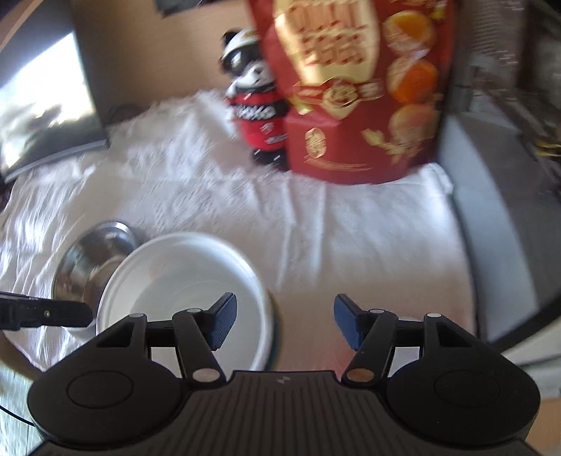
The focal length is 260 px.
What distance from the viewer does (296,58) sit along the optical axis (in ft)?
0.86

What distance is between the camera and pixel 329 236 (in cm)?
34.0

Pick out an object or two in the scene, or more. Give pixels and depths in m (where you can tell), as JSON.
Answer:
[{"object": "dark screen", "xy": [46, 112]}, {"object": "steel bowl", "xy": [95, 253], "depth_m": 0.329}, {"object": "white bowl", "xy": [182, 281], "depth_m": 0.229}]

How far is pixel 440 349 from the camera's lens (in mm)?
61

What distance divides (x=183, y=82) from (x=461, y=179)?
527 millimetres

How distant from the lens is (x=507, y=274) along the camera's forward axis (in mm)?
173

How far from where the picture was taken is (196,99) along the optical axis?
450 mm

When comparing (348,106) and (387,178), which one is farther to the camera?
(387,178)

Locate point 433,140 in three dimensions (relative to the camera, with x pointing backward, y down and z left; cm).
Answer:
(-36.5, -16.2, -25.3)

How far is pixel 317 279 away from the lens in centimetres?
30.4

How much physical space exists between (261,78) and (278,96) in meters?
0.04

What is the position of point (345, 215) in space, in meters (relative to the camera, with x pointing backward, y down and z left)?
(-0.359, -0.031, -0.088)

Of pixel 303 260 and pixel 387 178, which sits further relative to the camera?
pixel 387 178

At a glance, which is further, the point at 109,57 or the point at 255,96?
the point at 109,57

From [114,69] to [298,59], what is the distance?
18.37 inches

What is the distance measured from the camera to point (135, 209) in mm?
424

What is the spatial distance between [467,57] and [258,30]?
0.30 metres

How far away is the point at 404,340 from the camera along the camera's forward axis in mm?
82
